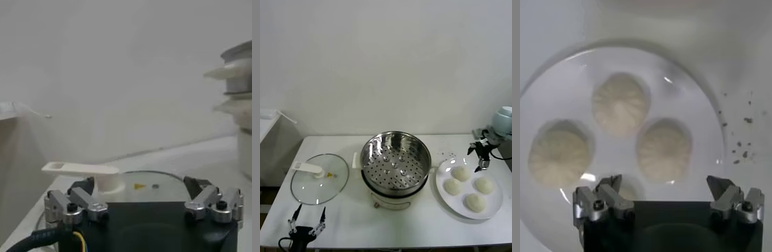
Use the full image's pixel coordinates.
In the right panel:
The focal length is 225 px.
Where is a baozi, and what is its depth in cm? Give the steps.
Pixel: (665, 151)
Edge pixels: (664, 122), (664, 182)
Apparent size = 182 - 122 = 60 px
Physical size ~ 9.2 cm
Depth = focal length * physical size / apparent size = 225 * 9.2 / 60 = 34.5 cm
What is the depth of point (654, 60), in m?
0.325
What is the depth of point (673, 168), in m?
0.345
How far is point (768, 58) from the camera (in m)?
0.363
